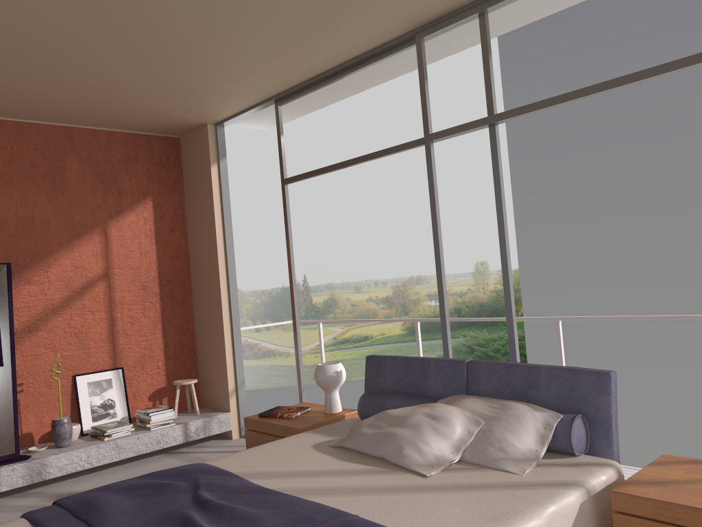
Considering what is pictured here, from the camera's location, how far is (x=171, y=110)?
5.57m

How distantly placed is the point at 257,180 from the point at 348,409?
19.5m

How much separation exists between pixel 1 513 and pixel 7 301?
1603 millimetres

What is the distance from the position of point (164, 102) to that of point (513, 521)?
177 inches

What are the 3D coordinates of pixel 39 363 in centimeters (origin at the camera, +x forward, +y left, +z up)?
(540, 277, -89)

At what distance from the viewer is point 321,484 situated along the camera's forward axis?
276 centimetres

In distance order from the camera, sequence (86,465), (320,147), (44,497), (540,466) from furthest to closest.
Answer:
(320,147) > (86,465) > (44,497) > (540,466)

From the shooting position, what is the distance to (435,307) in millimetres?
23233

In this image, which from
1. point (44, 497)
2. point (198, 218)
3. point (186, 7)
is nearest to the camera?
point (186, 7)

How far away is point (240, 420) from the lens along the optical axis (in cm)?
606

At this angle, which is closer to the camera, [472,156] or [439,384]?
[439,384]

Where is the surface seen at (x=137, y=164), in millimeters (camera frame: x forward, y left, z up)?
(6163, 2165, 1004)

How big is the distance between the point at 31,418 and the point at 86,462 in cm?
72

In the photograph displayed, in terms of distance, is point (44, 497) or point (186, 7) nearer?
point (186, 7)

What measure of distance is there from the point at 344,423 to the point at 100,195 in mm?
3541

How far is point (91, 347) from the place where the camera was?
572 cm

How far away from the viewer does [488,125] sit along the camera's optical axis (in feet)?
12.6

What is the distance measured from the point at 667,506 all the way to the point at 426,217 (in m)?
21.3

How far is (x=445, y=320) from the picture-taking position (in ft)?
13.5

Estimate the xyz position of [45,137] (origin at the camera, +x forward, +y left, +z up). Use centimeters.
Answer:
(558, 281, 116)

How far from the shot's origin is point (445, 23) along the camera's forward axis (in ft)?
13.2

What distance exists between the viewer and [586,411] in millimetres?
2952

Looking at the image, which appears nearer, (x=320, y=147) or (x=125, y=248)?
(x=125, y=248)
